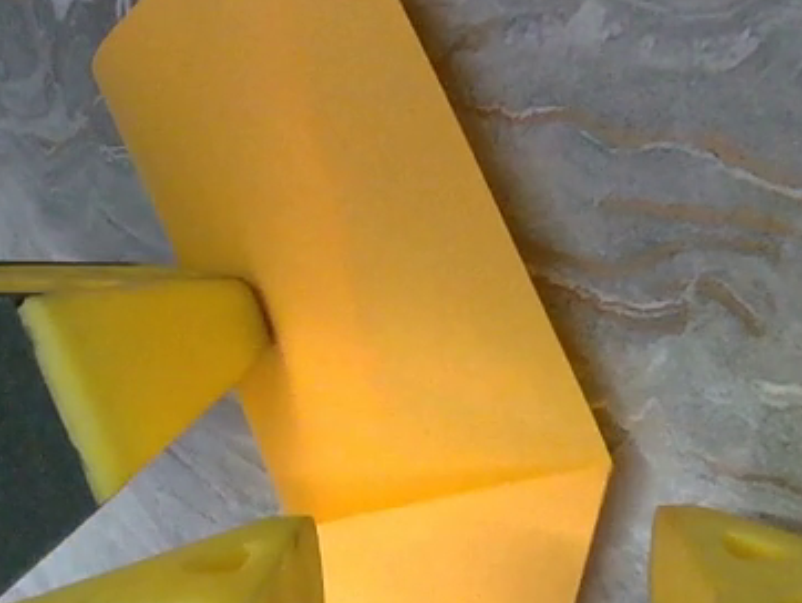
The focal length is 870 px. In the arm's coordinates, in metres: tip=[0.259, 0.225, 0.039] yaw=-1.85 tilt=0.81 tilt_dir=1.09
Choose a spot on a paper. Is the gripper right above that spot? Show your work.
Paper: at (364, 269)
Going straight down, the gripper lands at: (617, 466)
Error right in the picture ≈ -0.046 m
Error up in the picture ≈ 0.016 m
Picture right, in the arm's axes = (cos(yaw), sin(yaw)) = (cos(-1.85), sin(-1.85)) = (-0.276, -0.961)
Picture up, in the arm's axes = (-sin(yaw), cos(yaw)) = (0.961, -0.276)
Move = error right * picture right + error up * picture up = -0.046 * (-0.276, -0.961) + 0.016 * (0.961, -0.276) = (0.028, 0.040) m
Target = tip + move = (0.259, 0.225) + (0.028, 0.040) = (0.287, 0.265) m
Length of the move = sqrt(0.028^2 + 0.040^2) = 0.049 m
Lined up (within 0.02 m)? 0.049 >= 0.02, so no
